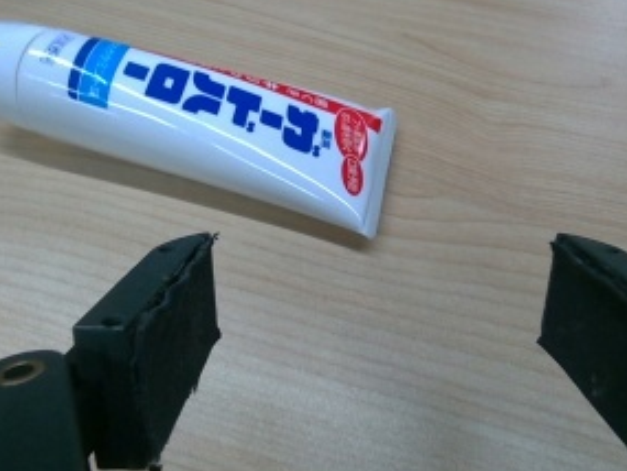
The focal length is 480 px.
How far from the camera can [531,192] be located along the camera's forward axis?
0.179m

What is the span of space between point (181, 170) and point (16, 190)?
66 mm

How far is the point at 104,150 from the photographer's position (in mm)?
172

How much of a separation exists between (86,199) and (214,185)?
4.9 centimetres

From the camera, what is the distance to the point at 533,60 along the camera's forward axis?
0.223 m

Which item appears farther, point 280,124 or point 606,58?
point 606,58

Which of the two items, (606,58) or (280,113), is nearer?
(280,113)

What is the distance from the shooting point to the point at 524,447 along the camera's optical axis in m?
0.131

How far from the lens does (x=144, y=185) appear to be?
182 millimetres

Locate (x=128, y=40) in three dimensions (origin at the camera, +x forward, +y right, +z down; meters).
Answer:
(0.231, -0.088, -0.093)

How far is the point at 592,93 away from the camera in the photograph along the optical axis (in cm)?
21.0

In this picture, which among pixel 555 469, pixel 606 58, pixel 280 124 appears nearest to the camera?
pixel 555 469

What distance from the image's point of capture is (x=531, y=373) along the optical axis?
142 mm

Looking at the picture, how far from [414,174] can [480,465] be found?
10.3 cm

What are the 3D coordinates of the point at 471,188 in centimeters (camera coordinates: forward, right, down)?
(18.1, 6.1, -1.8)

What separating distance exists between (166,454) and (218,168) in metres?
0.088

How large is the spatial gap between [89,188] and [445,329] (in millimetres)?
138

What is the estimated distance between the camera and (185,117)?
0.531ft

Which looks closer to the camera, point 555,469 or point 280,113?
point 555,469

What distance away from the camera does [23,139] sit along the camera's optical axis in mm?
196

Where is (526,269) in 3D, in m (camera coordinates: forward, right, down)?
(0.161, 0.074, 0.012)

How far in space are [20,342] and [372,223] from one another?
0.379 feet

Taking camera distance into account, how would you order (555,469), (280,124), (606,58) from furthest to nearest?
(606,58) → (280,124) → (555,469)
